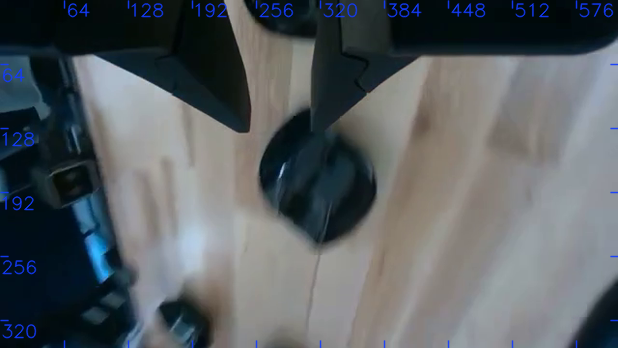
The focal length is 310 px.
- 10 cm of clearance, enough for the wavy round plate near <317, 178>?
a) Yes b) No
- a
